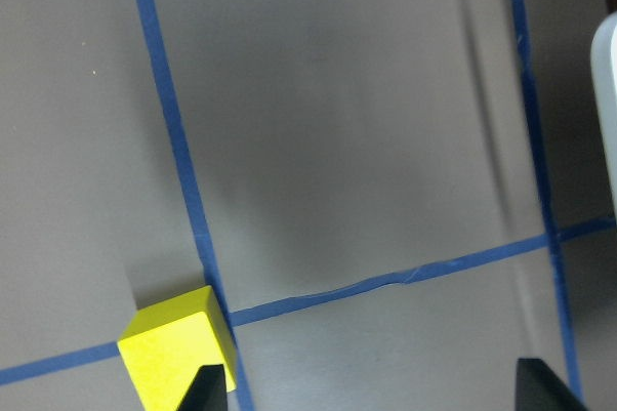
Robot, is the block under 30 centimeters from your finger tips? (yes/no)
yes

